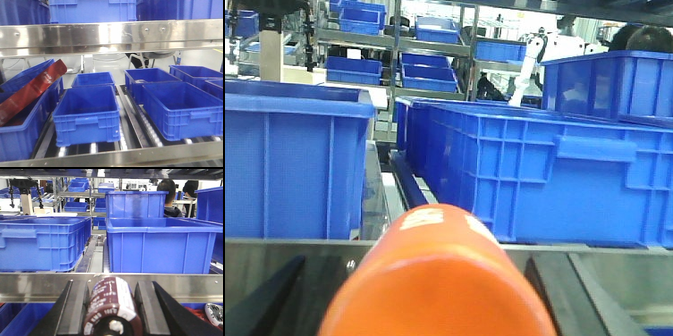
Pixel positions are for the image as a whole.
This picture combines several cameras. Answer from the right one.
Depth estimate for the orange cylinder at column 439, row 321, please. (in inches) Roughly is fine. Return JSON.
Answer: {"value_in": 3}
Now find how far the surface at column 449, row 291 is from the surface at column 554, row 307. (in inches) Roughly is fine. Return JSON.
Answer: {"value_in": 1}
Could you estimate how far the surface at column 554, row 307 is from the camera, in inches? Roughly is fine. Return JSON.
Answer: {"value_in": 4}
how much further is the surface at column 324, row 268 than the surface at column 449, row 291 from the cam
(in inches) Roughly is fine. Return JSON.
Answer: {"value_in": 1}
